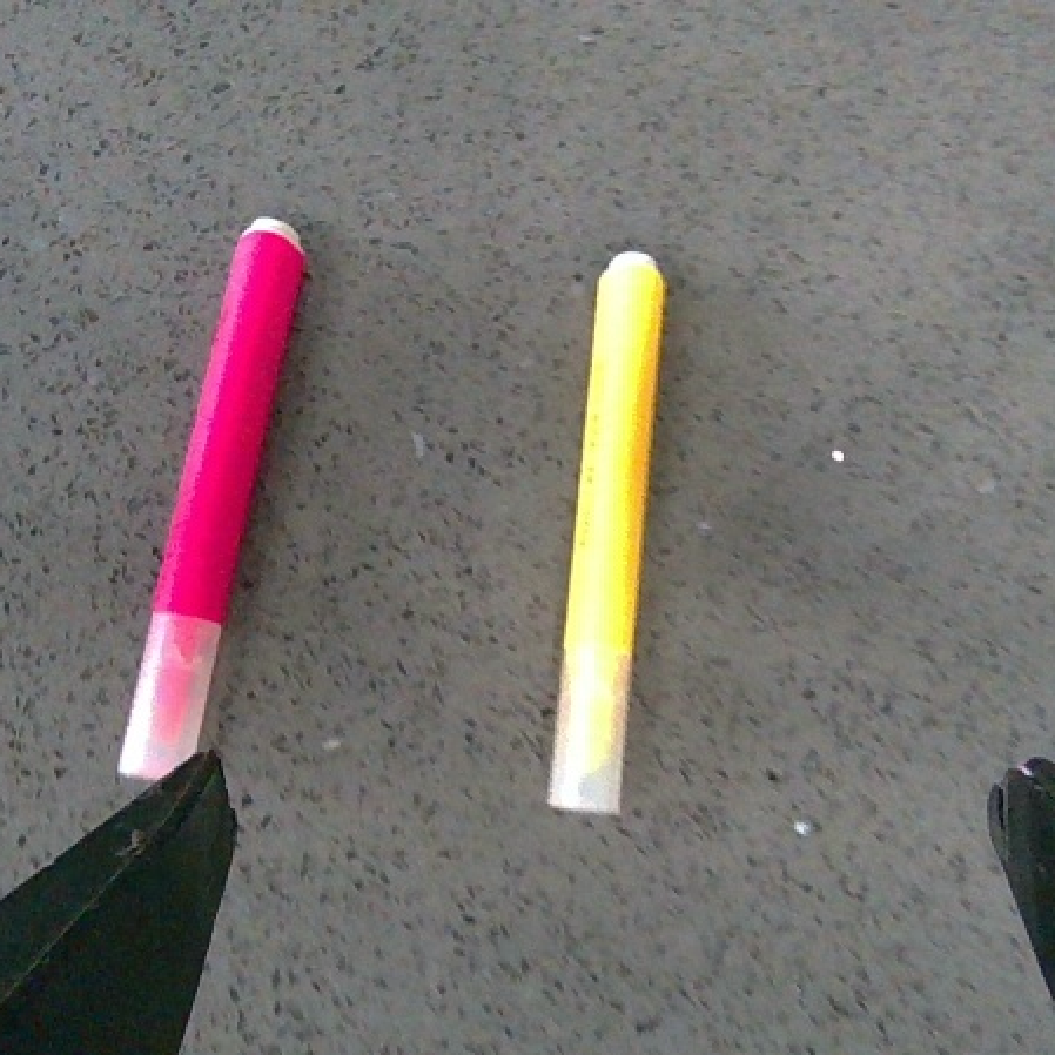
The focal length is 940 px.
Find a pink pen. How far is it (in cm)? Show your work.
Pixel: (193, 593)
Edges: (179, 493), (248, 508)
Size in the image = √((248 - 179)² + (508 - 493)²) = 71 px
Actual size ≈ 1.5 cm
Distance from the camera = focal length · actual size / size in the image = 940 · 1.5 / 71 = 19.9 cm
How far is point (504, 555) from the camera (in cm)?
21.2
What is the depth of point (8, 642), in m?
0.206
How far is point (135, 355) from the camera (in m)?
0.221
